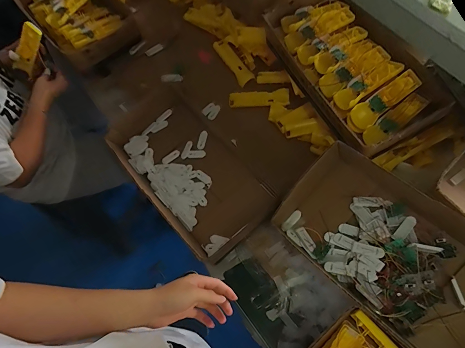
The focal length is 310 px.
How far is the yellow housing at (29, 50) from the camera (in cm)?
79.8
